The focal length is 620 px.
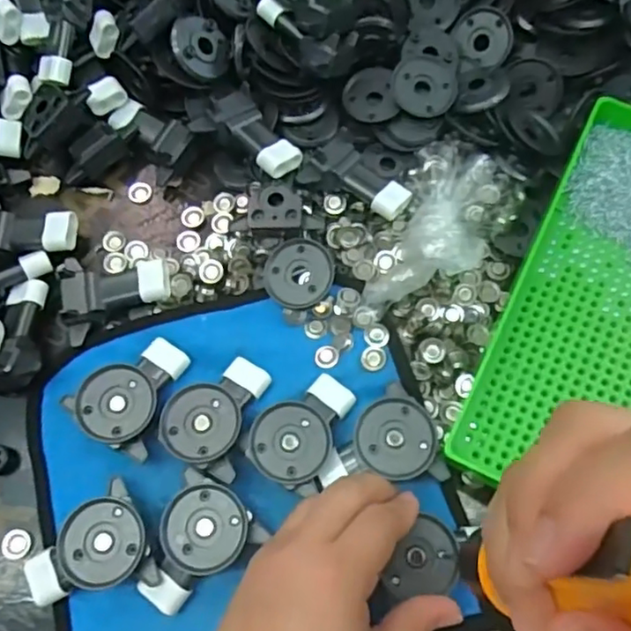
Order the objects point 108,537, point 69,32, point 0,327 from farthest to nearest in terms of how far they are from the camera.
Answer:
point 69,32 → point 0,327 → point 108,537

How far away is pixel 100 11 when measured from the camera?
1.316 feet

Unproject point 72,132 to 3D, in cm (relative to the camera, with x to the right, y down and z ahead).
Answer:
(-15.7, -11.8, 39.8)

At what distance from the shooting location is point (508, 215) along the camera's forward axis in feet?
1.259

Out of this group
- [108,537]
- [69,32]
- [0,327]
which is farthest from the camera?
[69,32]

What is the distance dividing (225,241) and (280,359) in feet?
0.284

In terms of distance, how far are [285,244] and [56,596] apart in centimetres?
22.9

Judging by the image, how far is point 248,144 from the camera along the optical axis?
39.0 centimetres

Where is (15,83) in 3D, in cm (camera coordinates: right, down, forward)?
(-19.5, -15.1, 40.0)

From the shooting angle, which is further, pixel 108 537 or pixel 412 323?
pixel 412 323

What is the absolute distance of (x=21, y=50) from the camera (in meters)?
0.418

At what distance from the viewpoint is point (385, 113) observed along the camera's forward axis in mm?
408

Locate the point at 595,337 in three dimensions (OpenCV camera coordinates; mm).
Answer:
(161, 13, 356)

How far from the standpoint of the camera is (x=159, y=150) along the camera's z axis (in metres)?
0.401

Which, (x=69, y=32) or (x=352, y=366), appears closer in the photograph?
(x=352, y=366)

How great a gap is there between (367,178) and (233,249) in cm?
9.7

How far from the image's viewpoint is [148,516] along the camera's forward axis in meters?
0.334

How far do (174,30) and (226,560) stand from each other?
0.311m

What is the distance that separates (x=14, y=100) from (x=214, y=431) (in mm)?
256

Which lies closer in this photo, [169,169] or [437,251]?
[437,251]

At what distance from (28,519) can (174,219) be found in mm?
201

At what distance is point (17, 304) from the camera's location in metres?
0.372

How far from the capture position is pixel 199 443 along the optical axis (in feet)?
1.076
